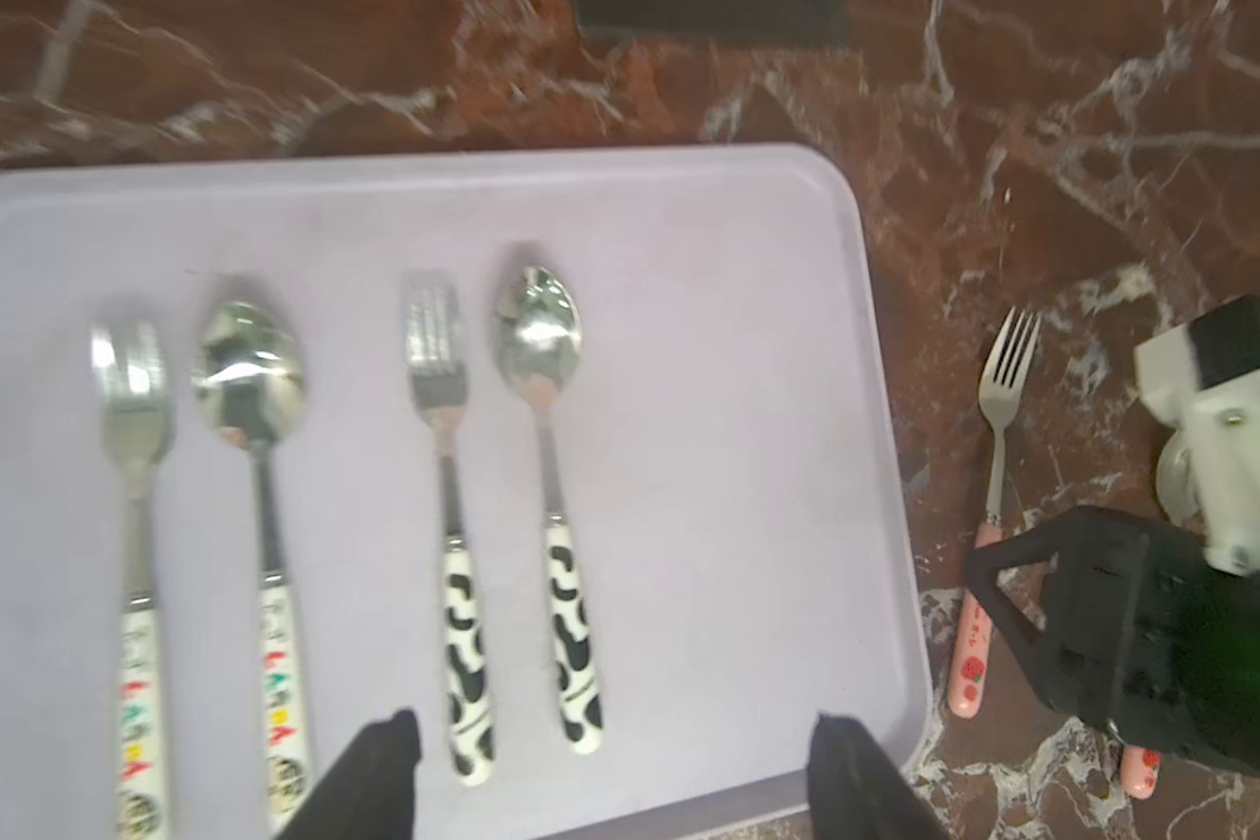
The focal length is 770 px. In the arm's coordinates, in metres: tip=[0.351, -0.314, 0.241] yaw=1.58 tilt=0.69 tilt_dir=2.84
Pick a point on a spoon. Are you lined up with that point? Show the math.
Spoon: pixel (540, 323)
Going straight down, the gripper lands at: (473, 567)
Gap right in the image ≈ 0.025 m
Gap up in the image ≈ 0.093 m
Image right, in the arm's axes = (cos(yaw), sin(yaw)) = (cos(1.58), sin(1.58)) = (-0.009, 1.000)
Image up, in the arm's axes = (-sin(yaw), cos(yaw)) = (-1.000, -0.009)
Move = gap right × image right + gap up × image up = 0.025 × (-0.009, 1.000) + 0.093 × (-1.000, -0.009) = (-0.093, 0.024) m
Goal = tip + move = (0.351, -0.314) + (-0.093, 0.024) = (0.258, -0.290) m
Length of the move = √((-0.093)² + 0.024²) = 0.096 m
Lined up (within 0.02 m)? 0.096 ≥ 0.02, so no
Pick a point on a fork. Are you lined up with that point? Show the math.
Fork: pixel (434, 309)
Going straight down, the gripper lands at: (473, 567)
Gap right in the image ≈ -0.018 m
Gap up in the image ≈ 0.098 m
Image right, in the arm's axes = (cos(yaw), sin(yaw)) = (cos(1.58), sin(1.58)) = (-0.009, 1.000)
Image up, in the arm's axes = (-sin(yaw), cos(yaw)) = (-1.000, -0.009)
Move = gap right × image right + gap up × image up = -0.018 × (-0.009, 1.000) + 0.098 × (-1.000, -0.009) = (-0.098, -0.019) m
Goal = tip + move = (0.351, -0.314) + (-0.098, -0.019) = (0.253, -0.333) m
Length of the move = √((-0.098)² + (-0.019)²) = 0.100 m
Lined up (within 0.02 m)? 0.100 ≥ 0.02, so no
